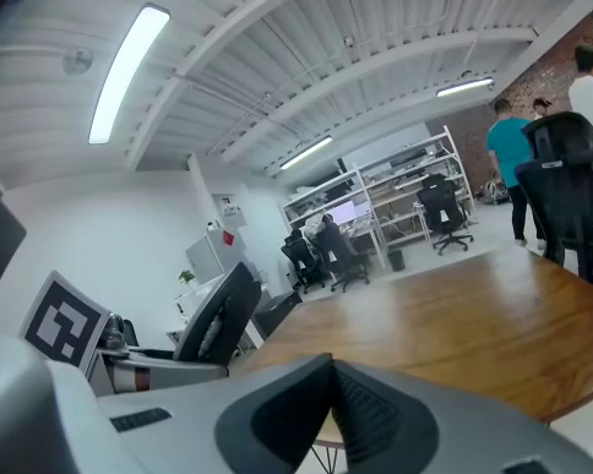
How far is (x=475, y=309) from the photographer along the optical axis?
10.37 inches

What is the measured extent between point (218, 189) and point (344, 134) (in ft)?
8.434

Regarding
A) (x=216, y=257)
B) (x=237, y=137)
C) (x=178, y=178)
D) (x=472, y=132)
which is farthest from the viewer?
(x=472, y=132)

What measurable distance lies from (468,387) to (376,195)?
3468mm

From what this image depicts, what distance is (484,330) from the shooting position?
204 mm

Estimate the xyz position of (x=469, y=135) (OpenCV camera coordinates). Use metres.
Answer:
(4.178, -2.812, 3.218)

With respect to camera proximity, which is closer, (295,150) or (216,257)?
(216,257)

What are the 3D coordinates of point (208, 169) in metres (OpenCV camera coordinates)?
(-1.304, -1.007, 2.666)

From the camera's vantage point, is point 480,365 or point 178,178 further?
point 178,178

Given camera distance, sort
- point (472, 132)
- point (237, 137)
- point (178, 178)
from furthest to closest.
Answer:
point (472, 132)
point (237, 137)
point (178, 178)

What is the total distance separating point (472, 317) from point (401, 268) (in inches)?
88.19

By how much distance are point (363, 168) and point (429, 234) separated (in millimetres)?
1717

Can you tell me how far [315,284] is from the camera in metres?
3.398

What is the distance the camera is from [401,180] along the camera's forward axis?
122.43 inches

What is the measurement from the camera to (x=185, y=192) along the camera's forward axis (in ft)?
8.012

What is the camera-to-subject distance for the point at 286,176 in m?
4.514

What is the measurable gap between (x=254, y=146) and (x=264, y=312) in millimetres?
2767

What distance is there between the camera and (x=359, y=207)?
118.69 inches

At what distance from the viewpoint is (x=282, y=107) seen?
2.313 metres

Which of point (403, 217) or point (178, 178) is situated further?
point (403, 217)

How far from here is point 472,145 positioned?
3266 mm

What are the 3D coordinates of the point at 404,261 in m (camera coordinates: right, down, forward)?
(1.599, 0.334, 2.415)

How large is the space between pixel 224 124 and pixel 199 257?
1.749 m
